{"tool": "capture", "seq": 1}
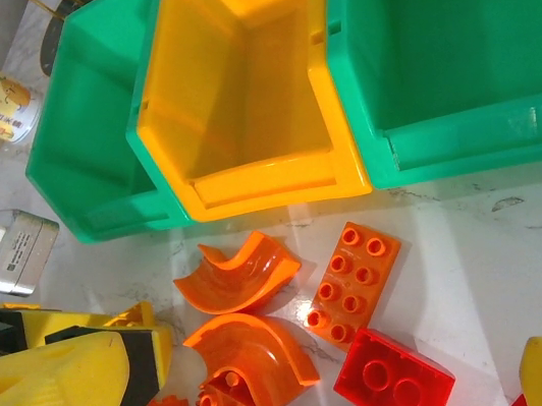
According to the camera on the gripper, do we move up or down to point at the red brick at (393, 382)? down
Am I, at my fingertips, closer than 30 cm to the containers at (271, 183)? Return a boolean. True
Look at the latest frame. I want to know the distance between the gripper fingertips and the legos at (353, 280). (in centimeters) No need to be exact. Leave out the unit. 12
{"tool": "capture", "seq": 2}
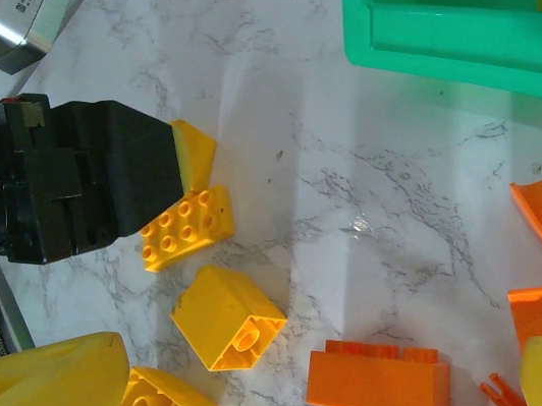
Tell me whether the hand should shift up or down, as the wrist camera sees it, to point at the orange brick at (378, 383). down
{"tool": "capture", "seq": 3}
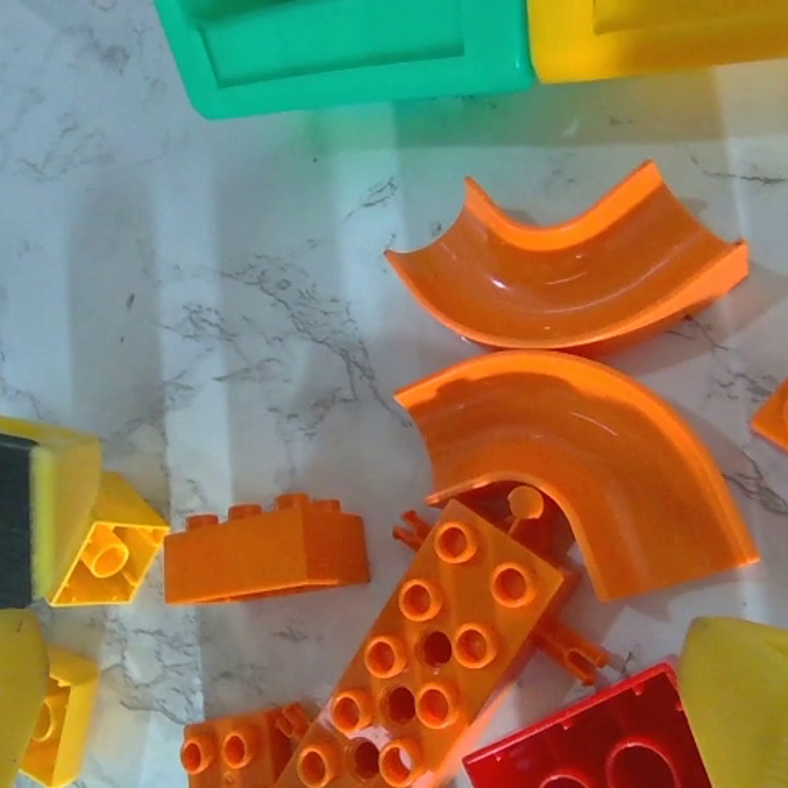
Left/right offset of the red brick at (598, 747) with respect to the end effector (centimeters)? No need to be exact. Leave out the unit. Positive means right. +5
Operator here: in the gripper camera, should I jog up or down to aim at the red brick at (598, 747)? down
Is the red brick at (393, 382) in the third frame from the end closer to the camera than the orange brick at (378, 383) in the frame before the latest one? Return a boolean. False
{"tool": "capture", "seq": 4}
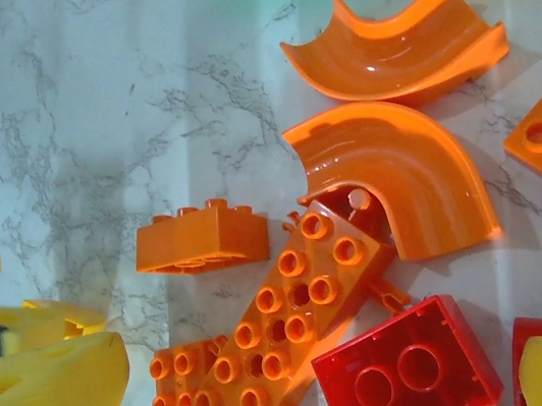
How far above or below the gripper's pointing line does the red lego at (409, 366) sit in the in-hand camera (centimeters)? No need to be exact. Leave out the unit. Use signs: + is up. -2
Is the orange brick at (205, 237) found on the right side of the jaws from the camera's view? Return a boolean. False
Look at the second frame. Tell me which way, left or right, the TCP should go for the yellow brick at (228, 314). left
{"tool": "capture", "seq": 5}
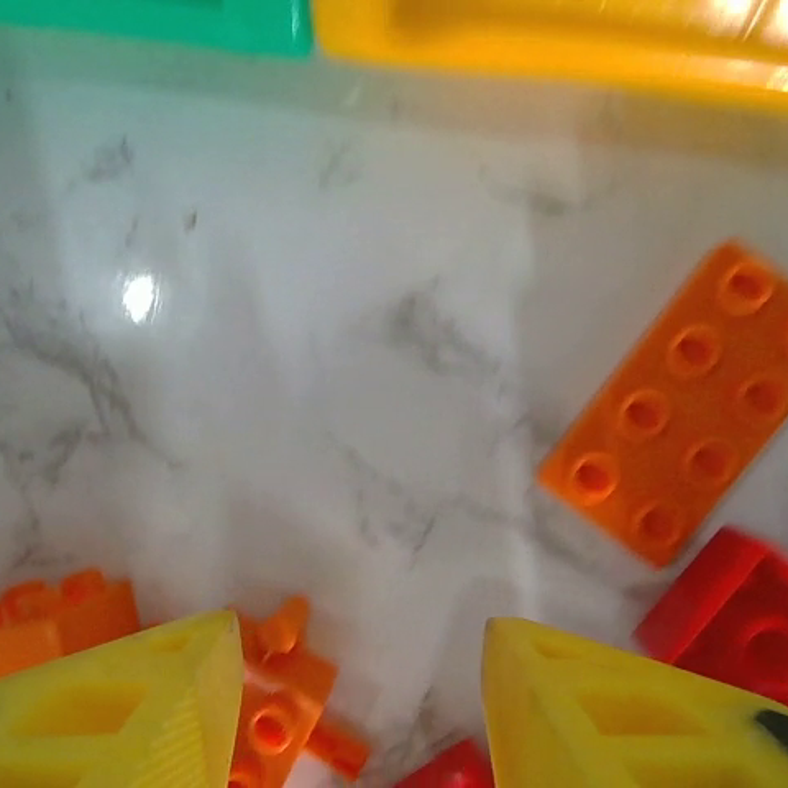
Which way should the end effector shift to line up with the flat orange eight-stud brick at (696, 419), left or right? right
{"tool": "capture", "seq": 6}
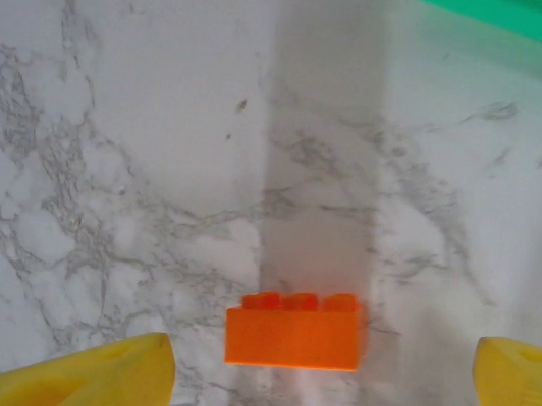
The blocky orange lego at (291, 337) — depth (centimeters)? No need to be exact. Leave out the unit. 14
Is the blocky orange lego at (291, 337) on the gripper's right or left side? left
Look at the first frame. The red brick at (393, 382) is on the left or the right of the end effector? right
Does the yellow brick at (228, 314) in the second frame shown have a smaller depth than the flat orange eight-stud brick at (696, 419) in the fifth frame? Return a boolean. False
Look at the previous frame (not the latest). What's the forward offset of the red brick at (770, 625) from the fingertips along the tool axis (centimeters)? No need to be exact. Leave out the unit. 2
